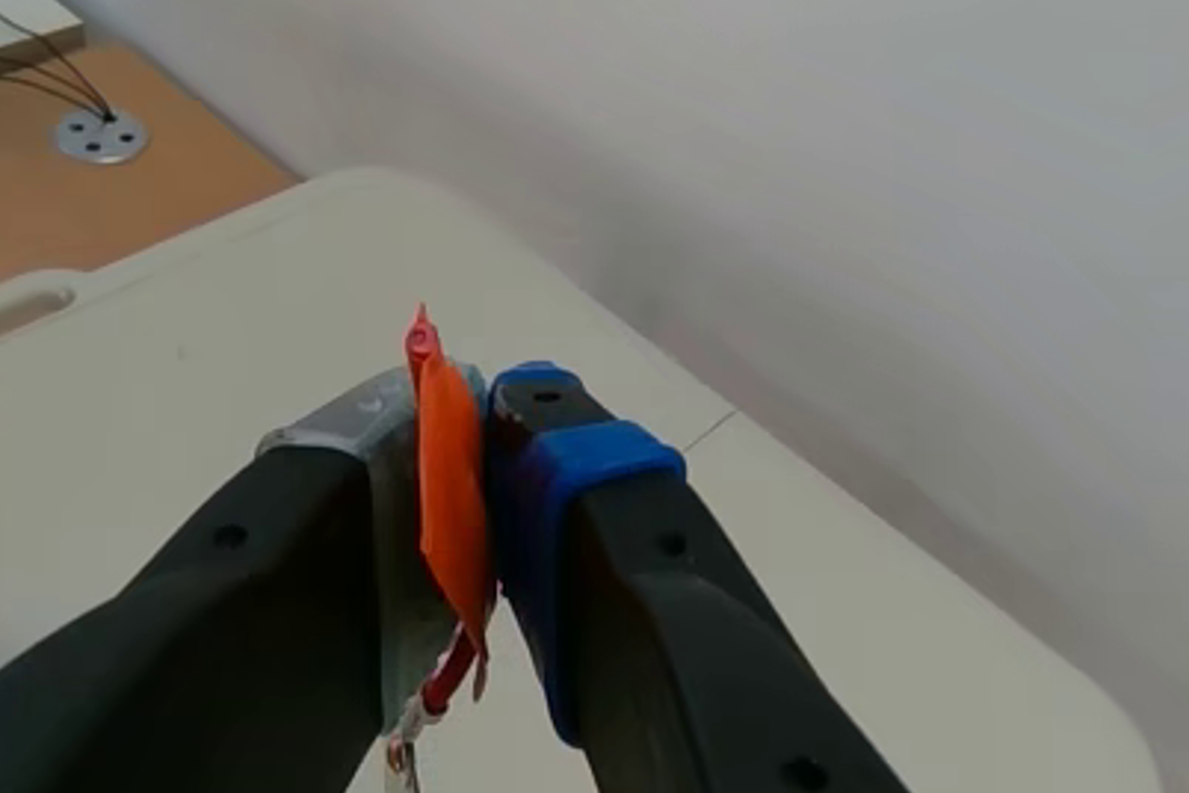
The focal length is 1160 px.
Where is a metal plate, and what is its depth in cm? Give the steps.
Pixel: (84, 134)
Edges: (54, 137), (146, 137)
Apparent span = 146 - 54 = 92 px
Actual span ≈ 7.4 cm
Distance = focal length · actual span / apparent span = 1160 · 7.4 / 92 = 93.3 cm
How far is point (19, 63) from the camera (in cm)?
102.2
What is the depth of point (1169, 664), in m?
0.691
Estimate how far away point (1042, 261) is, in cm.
62.4
